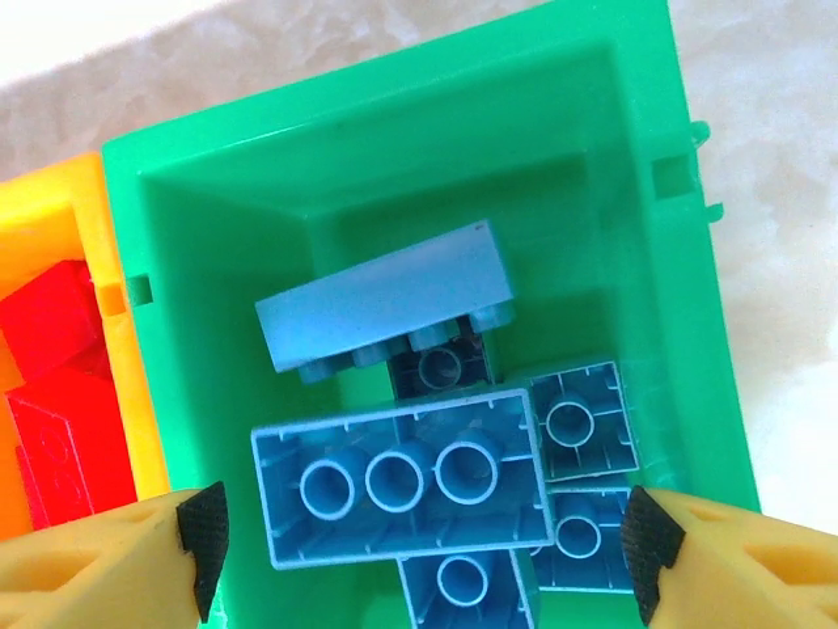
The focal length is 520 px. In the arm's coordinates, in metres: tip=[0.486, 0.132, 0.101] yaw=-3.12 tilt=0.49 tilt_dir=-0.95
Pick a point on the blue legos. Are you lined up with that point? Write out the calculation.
Blue legos: at (400, 478)
Going straight down, the gripper lands at: (442, 484)
Offset right in the image: about -0.012 m
Offset up in the image: about -0.002 m
Image right, in the arm's axes = (cos(yaw), sin(yaw)) = (cos(-3.12), sin(-3.12)) = (-1.000, -0.022)
Image up, in the arm's axes = (-sin(yaw), cos(yaw)) = (0.022, -1.000)
Move = offset right * image right + offset up * image up = -0.012 * (-1.000, -0.022) + (-0.002) * (0.022, -1.000) = (0.012, 0.002) m
Target = tip + move = (0.486, 0.132) + (0.012, 0.002) = (0.498, 0.134) m
Length of the move = sqrt(0.012^2 + 0.002^2) = 0.012 m
Lined up (within 0.02 m)? 0.012 < 0.02, so yes
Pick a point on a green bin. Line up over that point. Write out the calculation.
Green bin: at (393, 157)
Going straight down, the gripper lands at: (442, 484)
Offset right in the image: about -0.020 m
Offset up in the image: about 0.074 m
Image right, in the arm's axes = (cos(yaw), sin(yaw)) = (cos(-3.12), sin(-3.12)) = (-1.000, -0.022)
Image up, in the arm's axes = (-sin(yaw), cos(yaw)) = (0.022, -1.000)
Move = offset right * image right + offset up * image up = -0.020 * (-1.000, -0.022) + 0.074 * (0.022, -1.000) = (0.022, -0.074) m
Target = tip + move = (0.486, 0.132) + (0.022, -0.074) = (0.508, 0.058) m
Length of the move = sqrt(0.022^2 + (-0.074)^2) = 0.077 m
Already lined up (within 0.02 m)? 0.077 >= 0.02, so no
